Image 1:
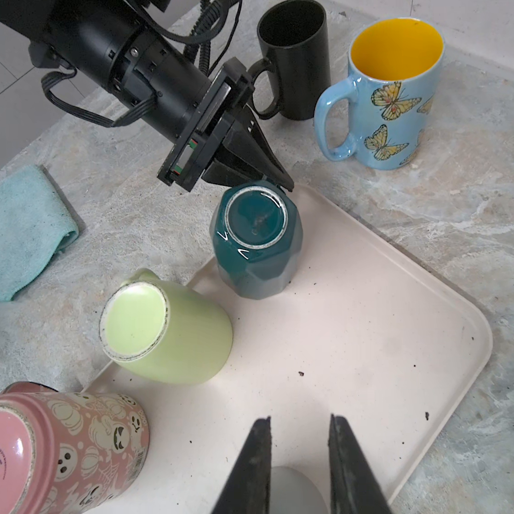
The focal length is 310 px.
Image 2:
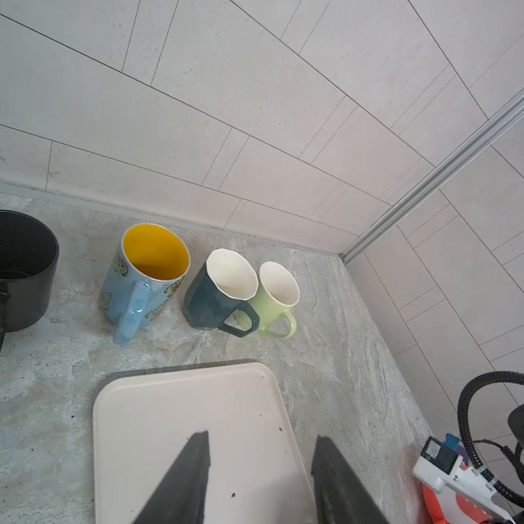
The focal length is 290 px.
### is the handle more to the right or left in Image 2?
left

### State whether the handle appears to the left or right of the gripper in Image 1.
right

